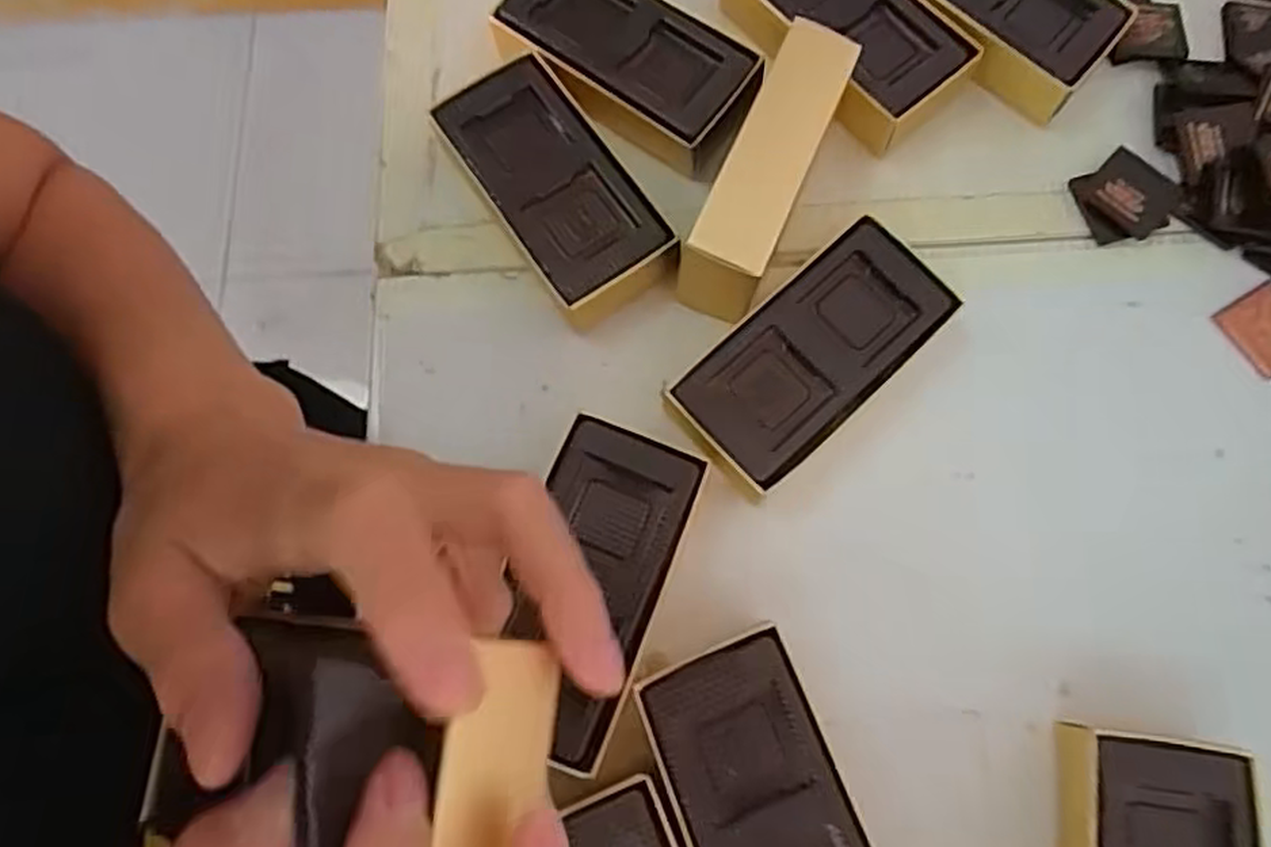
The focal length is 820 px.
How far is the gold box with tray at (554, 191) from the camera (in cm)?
35.5
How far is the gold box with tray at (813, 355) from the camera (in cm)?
33.2
